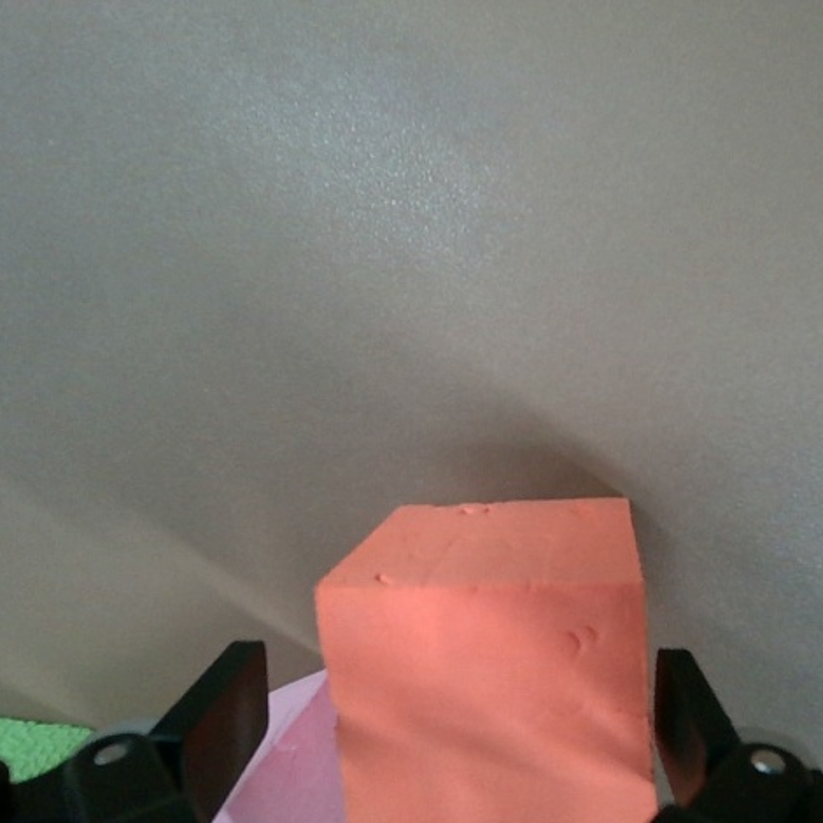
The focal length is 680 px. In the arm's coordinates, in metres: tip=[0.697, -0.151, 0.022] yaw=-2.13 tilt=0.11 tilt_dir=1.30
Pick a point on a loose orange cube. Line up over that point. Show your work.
Loose orange cube: pixel (485, 683)
Where the gripper would land: (462, 683)
Offset right in the image ≈ 0.011 m
Offset up in the image ≈ 0.018 m
Image right, in the arm's axes = (cos(yaw), sin(yaw)) = (cos(-2.13), sin(-2.13)) = (-0.531, -0.848)
Image up, in the arm's axes = (-sin(yaw), cos(yaw)) = (0.848, -0.531)
Move = offset right × image right + offset up × image up = 0.011 × (-0.531, -0.848) + 0.018 × (0.848, -0.531) = (0.009, -0.019) m
New position = tip + move = (0.697, -0.151) + (0.009, -0.019) = (0.706, -0.170) m
Length of the move = √(0.009² + (-0.019)²) = 0.021 m
Lined up before moving (within 0.02 m)? 0.021 ≥ 0.02, so no
